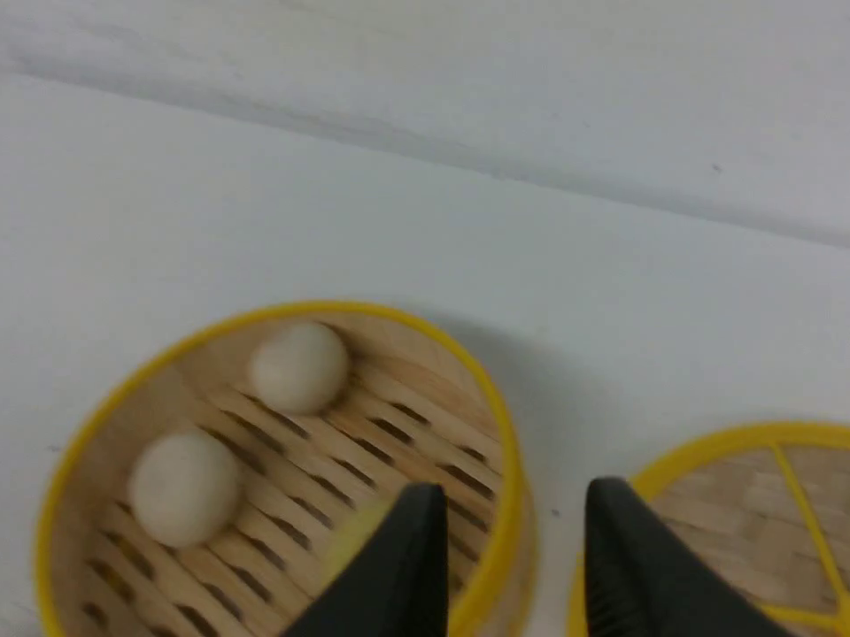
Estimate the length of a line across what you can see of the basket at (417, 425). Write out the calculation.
Physical span ≈ 22.5 cm
Endpoints: (56, 471), (521, 467)
Span in the image = √((521 - 56)² + (471 - 467)²) = 465 px
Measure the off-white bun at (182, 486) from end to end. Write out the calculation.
Physical span ≈ 5.2 cm
Endpoints: (147, 448), (221, 527)
Span in the image = √((221 - 147)² + (527 - 448)²) = 108 px
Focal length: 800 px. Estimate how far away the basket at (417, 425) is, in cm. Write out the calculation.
Distance from the camera = focal length × physical span / span in the image = 800 × 22.5 / 465 = 38.7 cm
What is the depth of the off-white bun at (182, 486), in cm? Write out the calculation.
Distance from the camera = focal length × physical span / span in the image = 800 × 5.2 / 108 = 38.5 cm
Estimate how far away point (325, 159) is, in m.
0.671
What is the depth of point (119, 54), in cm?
78.4
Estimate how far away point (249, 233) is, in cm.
61.2
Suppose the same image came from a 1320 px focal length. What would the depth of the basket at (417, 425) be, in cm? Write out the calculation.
Distance from the camera = focal length × physical span / span in the image = 1320 × 22.5 / 465 = 63.9 cm
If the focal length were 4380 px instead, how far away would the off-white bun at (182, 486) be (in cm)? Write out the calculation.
Distance from the camera = focal length × physical span / span in the image = 4380 × 5.2 / 108 = 210.9 cm
